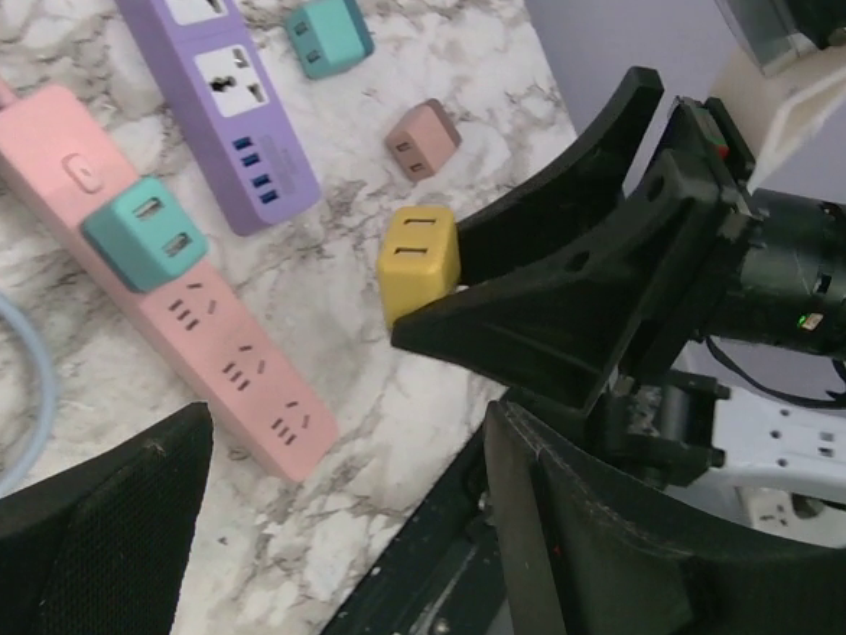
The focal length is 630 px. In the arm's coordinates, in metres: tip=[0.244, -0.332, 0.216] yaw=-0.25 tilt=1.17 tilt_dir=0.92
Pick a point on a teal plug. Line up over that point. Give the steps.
Teal plug: at (140, 231)
Where the gripper would land: (73, 420)
Offset right in the picture ≈ -0.002 m
Offset up in the picture ≈ 0.075 m
Picture right, in the arm's axes = (cos(yaw), sin(yaw)) = (cos(-0.25), sin(-0.25)) = (0.969, -0.247)
Picture up, in the arm's axes = (-sin(yaw), cos(yaw)) = (0.247, 0.969)
Move = offset right · picture right + offset up · picture up = -0.002 · (0.969, -0.247) + 0.075 · (0.247, 0.969) = (0.017, 0.073) m
Goal = tip + move = (0.244, -0.332) + (0.017, 0.073) = (0.261, -0.259) m
Length of the move = √(0.017² + 0.073²) = 0.075 m
Lined up already (within 0.02 m)? 0.075 ≥ 0.02, so no
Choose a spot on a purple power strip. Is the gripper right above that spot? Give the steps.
Purple power strip: at (182, 15)
Where the gripper would land: (73, 420)
Offset right in the picture ≈ 0.029 m
Offset up in the picture ≈ 0.206 m
Picture right, in the arm's axes = (cos(yaw), sin(yaw)) = (cos(-0.25), sin(-0.25)) = (0.969, -0.247)
Picture up, in the arm's axes = (-sin(yaw), cos(yaw)) = (0.247, 0.969)
Move = offset right · picture right + offset up · picture up = 0.029 · (0.969, -0.247) + 0.206 · (0.247, 0.969) = (0.079, 0.192) m
Goal = tip + move = (0.244, -0.332) + (0.079, 0.192) = (0.323, -0.140) m
Length of the move = √(0.079² + 0.192²) = 0.208 m
Lined up (within 0.02 m)? 0.208 ≥ 0.02, so no
